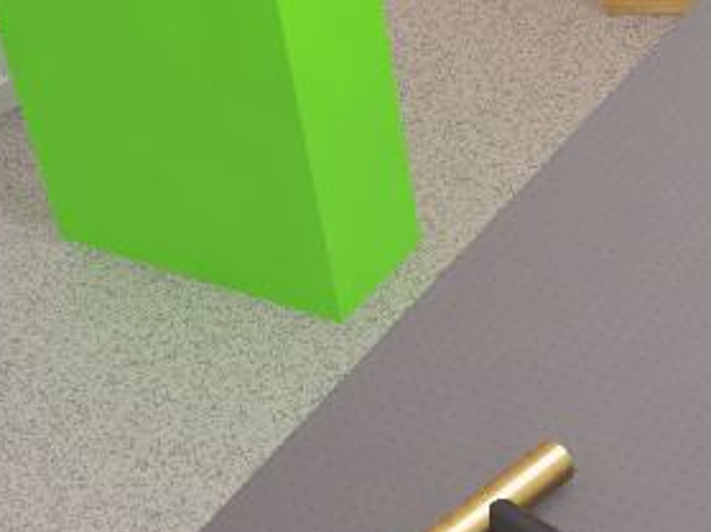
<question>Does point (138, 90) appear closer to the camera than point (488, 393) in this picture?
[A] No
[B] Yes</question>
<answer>A</answer>
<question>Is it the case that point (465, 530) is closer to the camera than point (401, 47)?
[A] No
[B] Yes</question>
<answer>B</answer>
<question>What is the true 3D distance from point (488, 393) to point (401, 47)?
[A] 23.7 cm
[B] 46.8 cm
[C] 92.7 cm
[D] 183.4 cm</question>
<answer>D</answer>
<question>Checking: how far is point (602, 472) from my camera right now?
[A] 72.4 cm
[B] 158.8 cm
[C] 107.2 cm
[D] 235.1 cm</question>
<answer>C</answer>
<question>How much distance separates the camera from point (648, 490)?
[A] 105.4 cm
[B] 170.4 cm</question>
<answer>A</answer>
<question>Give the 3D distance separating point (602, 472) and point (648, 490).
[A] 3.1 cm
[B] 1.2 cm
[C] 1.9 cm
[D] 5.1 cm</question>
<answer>A</answer>
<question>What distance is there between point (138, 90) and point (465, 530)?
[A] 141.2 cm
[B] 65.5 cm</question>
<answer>A</answer>
